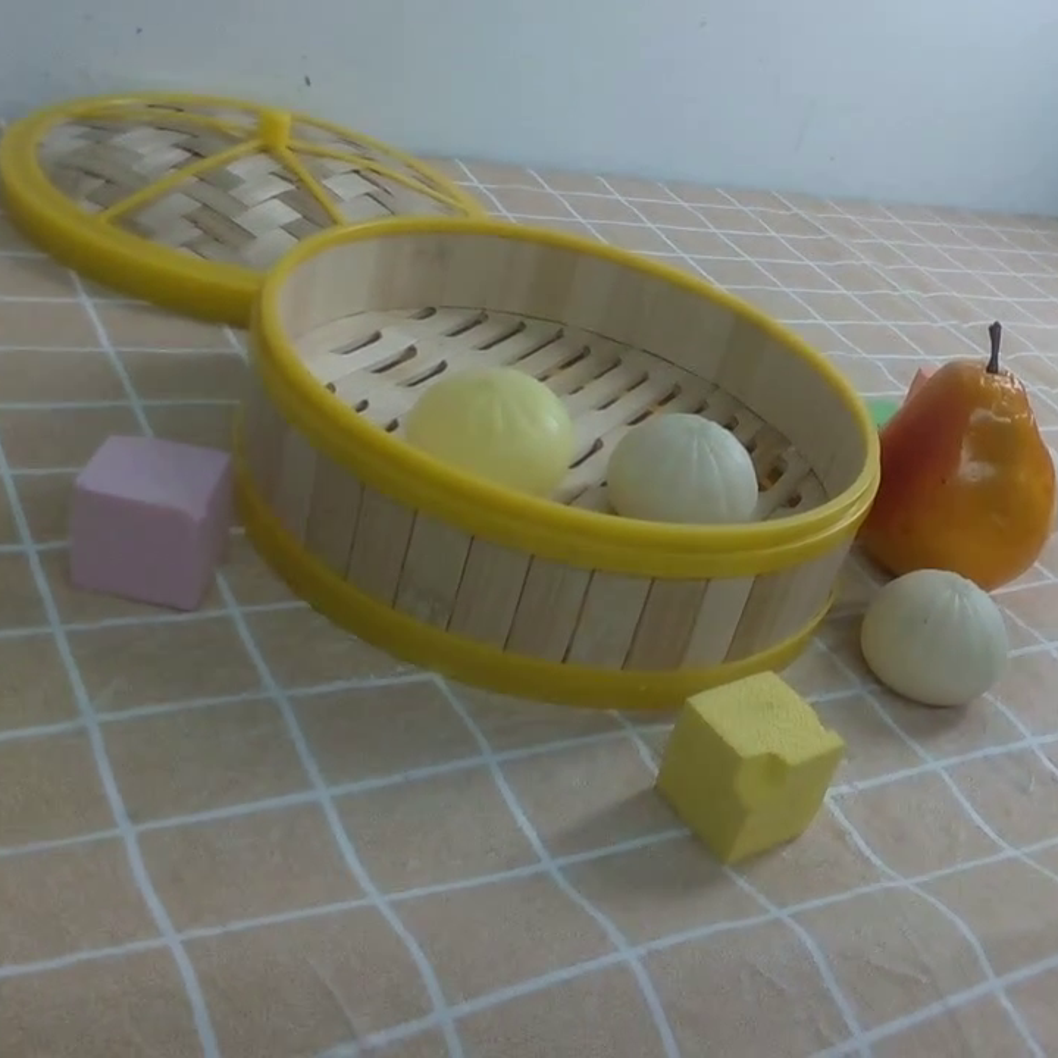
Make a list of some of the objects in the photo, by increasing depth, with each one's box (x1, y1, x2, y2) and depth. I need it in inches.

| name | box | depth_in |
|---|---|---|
| yellow cube | [657, 672, 845, 863] | 14.0 |
| purple cube | [69, 436, 232, 610] | 14.5 |
| bamboo steamer basket | [235, 217, 879, 708] | 15.1 |
| pale yellow ball | [403, 367, 575, 497] | 16.3 |
| white ball | [605, 413, 758, 525] | 17.0 |
| white ball | [861, 570, 1010, 707] | 17.6 |

